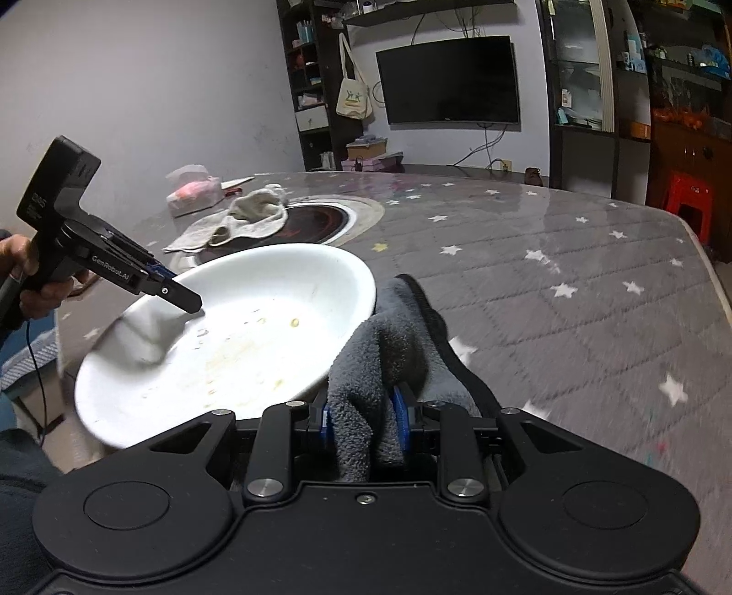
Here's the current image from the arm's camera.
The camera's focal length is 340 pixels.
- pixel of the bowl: (238,334)
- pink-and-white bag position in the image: (192,190)
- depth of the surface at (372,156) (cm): 256.2
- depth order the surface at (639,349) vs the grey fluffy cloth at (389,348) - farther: surface at (639,349)
